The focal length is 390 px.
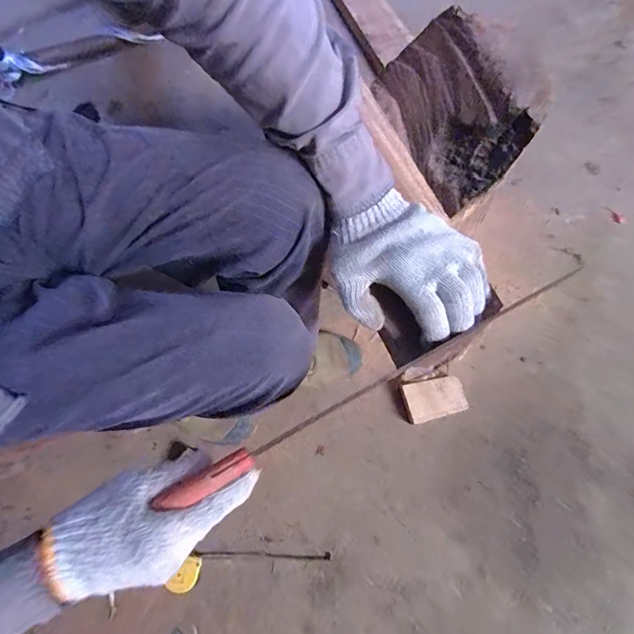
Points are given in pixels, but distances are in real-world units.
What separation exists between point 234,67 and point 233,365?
236mm

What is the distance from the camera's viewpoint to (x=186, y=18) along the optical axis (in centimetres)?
27.0

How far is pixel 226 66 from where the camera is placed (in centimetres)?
29.8

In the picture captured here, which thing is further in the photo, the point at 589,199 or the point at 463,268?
the point at 589,199

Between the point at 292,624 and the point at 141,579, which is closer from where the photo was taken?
the point at 141,579

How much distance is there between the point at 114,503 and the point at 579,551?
0.790m

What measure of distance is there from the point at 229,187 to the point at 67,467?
25.46 inches

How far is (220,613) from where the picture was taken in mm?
665

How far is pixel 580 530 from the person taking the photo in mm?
710

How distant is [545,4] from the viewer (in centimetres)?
104.9

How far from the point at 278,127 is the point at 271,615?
0.743 meters

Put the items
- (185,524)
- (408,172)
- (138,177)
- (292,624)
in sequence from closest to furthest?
(185,524) < (138,177) < (408,172) < (292,624)

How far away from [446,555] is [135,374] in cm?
64.4

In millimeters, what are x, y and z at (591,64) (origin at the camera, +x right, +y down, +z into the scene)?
(706, -650, 1002)

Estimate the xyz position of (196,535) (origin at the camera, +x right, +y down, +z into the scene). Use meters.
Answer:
(-0.090, 0.163, 0.292)

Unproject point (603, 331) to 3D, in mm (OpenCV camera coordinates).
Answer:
(591, 30, 805)

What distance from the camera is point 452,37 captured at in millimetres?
533

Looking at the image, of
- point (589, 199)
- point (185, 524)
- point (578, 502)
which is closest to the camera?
point (185, 524)

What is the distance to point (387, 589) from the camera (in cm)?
67.6

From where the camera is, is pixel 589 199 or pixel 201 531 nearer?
pixel 201 531

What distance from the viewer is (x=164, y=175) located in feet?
1.156

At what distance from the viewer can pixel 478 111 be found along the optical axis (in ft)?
1.683

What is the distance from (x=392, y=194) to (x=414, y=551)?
0.627 m
